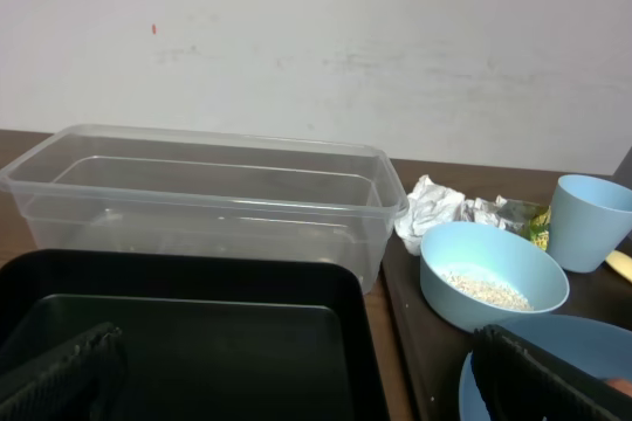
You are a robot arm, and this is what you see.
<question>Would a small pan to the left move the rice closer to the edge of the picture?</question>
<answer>Yes</answer>
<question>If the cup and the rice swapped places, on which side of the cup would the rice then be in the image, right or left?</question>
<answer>Right</answer>
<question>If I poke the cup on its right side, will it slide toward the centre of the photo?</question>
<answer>Yes</answer>
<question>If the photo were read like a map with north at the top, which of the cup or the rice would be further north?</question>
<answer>The cup</answer>
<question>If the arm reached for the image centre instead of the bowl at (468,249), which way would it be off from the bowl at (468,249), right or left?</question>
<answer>Left</answer>
